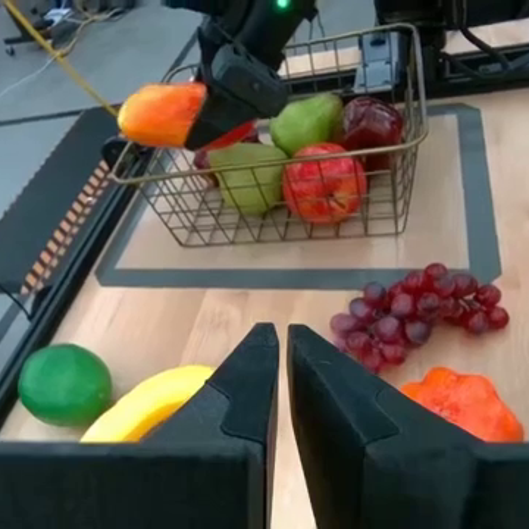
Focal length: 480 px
Operator: Sweeping upward from the bottom border of the picture, would the green pear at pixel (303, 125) be reached before the green lime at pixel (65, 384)?
Robot: no
Operator: A person stands in front of the camera, facing it. Which of their hands, right or left, is nearer to the green lime?
Robot: right
Operator: Would a leftward swipe starting at the green pear, as seen by the camera, head toward the green lime?
Robot: yes
